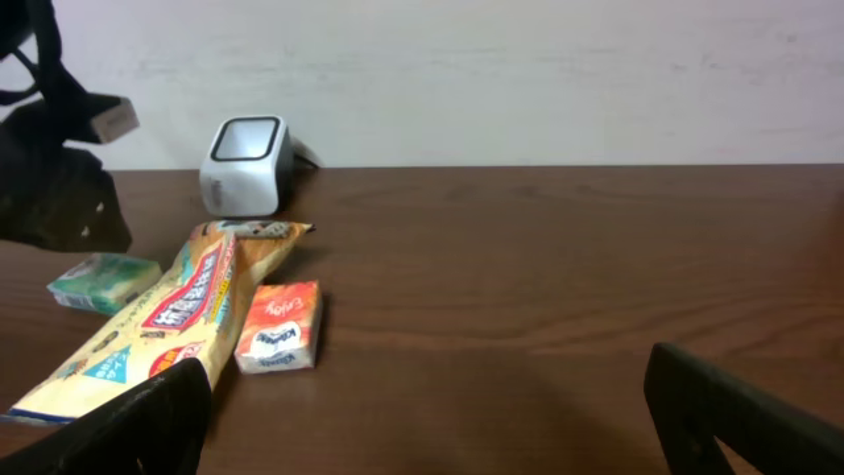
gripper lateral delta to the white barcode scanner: Left: 19 centimetres
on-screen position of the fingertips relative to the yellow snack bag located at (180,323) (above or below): Below
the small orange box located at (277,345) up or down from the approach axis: Down
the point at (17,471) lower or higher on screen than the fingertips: Lower
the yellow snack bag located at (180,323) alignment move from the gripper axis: Left: 17 centimetres, down: 11 centimetres
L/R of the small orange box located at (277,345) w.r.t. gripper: Left
